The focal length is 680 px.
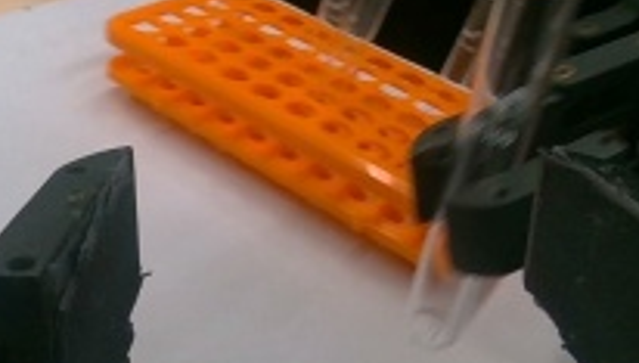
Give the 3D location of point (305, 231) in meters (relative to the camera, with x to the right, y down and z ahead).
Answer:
(-0.008, 0.026, 0.351)

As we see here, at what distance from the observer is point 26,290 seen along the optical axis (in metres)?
0.065

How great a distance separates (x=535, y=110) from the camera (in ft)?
0.486

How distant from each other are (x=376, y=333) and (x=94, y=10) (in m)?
0.334

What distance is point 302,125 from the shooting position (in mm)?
339

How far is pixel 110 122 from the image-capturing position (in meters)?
0.385

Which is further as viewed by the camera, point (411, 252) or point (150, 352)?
point (411, 252)

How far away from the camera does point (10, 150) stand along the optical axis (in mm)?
343

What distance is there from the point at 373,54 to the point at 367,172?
0.125 metres

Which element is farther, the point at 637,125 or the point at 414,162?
the point at 637,125

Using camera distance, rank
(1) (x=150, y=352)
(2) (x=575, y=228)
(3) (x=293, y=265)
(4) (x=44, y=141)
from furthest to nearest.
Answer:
1. (4) (x=44, y=141)
2. (3) (x=293, y=265)
3. (1) (x=150, y=352)
4. (2) (x=575, y=228)

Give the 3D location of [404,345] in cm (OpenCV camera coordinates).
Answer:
(3.7, 7.3, 30.4)

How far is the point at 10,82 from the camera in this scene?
15.45 inches

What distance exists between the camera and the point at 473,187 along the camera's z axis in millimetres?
149

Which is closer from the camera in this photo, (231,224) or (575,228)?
(575,228)

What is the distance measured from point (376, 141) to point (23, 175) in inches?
7.07

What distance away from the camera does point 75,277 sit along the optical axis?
71mm

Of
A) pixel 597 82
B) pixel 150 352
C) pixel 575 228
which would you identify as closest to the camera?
pixel 575 228

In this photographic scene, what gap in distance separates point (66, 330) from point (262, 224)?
277mm

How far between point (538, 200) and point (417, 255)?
0.744 feet

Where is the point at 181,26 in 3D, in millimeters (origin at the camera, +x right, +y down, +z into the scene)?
(-83, -93, 398)

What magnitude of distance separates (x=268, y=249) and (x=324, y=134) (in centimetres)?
6.3

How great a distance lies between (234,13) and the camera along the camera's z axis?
0.431 metres
